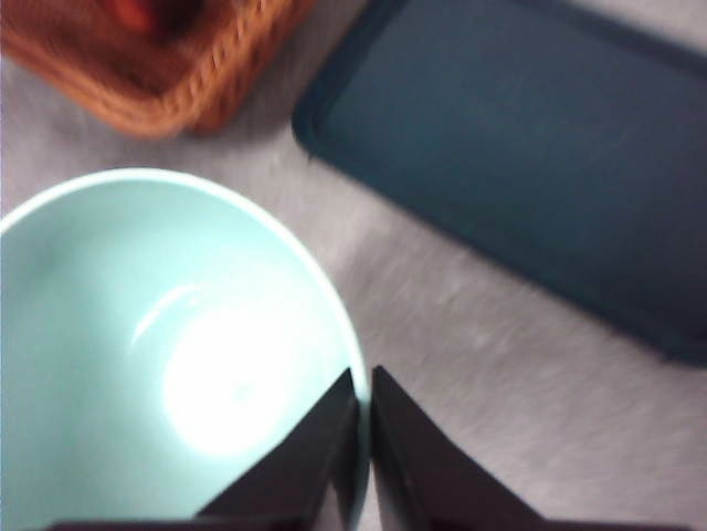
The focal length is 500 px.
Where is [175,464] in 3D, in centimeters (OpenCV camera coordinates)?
(-6.1, 6.5, 16.4)

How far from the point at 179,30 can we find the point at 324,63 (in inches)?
3.85

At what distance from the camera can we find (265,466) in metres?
0.079

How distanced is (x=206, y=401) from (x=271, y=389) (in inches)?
0.90

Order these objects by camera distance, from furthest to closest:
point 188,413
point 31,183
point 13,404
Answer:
point 31,183
point 188,413
point 13,404

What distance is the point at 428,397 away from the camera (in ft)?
0.832

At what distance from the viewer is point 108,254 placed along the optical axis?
0.151 m

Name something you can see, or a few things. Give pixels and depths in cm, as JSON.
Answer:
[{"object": "bowl", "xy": [143, 354], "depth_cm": 17.0}]

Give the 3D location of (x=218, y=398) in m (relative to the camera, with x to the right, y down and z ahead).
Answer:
(-0.048, 0.045, 0.168)

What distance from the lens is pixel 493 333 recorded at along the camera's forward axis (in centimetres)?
25.6

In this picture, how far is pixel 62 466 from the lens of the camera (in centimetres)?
15.1

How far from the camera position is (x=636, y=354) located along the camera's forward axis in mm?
243

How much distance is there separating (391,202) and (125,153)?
0.584ft

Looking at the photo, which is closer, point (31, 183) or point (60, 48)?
point (60, 48)

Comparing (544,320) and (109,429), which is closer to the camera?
(109,429)

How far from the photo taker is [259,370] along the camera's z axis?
167 millimetres

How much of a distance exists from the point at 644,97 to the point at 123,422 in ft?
0.960

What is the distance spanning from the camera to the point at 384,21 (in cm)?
31.3
